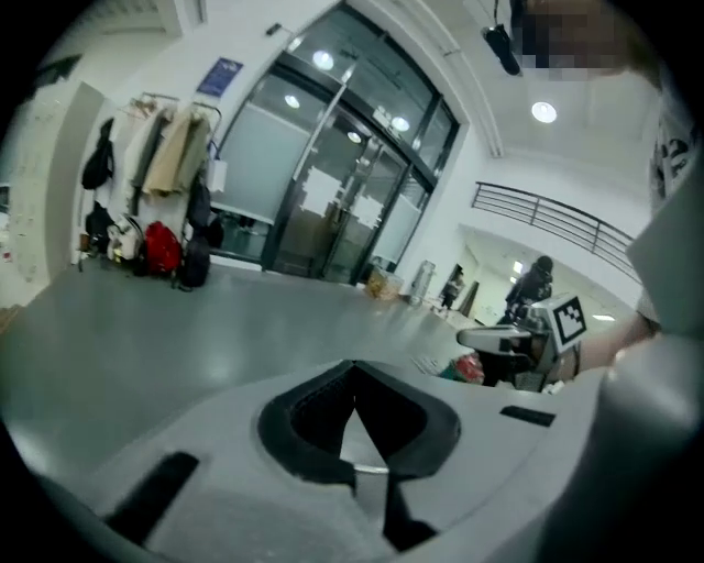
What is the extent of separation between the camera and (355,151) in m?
2.110

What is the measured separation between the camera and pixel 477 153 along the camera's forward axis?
3.161 m

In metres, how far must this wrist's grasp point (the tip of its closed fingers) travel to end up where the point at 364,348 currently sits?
1.576

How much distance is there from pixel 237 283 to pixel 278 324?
0.767 m

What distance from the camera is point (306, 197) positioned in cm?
208.7

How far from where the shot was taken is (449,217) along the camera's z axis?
3.627 m

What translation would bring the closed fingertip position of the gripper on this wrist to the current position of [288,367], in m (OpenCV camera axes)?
(-0.434, 0.531, 0.870)

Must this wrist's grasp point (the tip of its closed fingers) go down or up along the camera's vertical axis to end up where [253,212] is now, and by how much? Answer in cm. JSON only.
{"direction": "up", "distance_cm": 89.5}

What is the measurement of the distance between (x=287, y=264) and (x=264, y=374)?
5.869 feet

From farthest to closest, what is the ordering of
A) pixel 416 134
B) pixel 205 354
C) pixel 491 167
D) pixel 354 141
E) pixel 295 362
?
pixel 491 167 > pixel 416 134 > pixel 354 141 > pixel 295 362 > pixel 205 354

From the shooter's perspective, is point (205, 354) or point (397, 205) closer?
point (205, 354)

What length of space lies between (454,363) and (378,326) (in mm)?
1073

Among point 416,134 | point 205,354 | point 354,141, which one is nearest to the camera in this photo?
point 205,354

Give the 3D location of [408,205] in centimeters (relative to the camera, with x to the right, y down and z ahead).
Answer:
(114.6, -154.9, 320.7)

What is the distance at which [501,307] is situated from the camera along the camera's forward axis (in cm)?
640.4

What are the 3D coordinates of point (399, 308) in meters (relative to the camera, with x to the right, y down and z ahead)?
(0.928, 0.586, 3.242)

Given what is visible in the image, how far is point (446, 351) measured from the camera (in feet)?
7.212

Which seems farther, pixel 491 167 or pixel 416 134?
pixel 491 167

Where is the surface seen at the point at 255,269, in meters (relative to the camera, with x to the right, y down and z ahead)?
(-1.339, -0.128, 2.089)

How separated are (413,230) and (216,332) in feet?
12.549

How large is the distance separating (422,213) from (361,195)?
1733mm

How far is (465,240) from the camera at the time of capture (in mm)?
4789

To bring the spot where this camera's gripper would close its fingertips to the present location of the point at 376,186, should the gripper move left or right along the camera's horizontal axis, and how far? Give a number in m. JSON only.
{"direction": "right", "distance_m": 0.384}

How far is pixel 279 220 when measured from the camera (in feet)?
6.572

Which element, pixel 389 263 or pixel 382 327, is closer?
pixel 382 327

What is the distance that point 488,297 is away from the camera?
6909 millimetres

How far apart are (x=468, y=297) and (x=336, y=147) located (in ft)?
27.845
